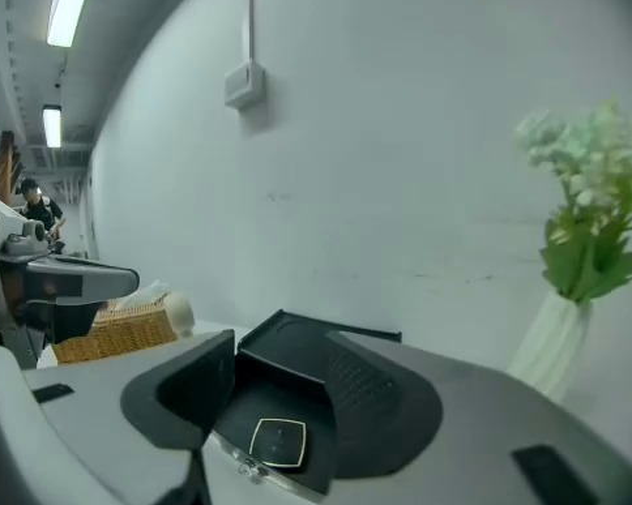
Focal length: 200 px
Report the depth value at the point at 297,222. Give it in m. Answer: 0.39 m
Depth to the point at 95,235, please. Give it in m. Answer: 1.80 m
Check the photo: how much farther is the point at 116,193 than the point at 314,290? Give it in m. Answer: 0.58 m
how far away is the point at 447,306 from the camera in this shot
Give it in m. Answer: 0.30 m
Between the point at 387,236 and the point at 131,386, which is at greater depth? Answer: the point at 387,236
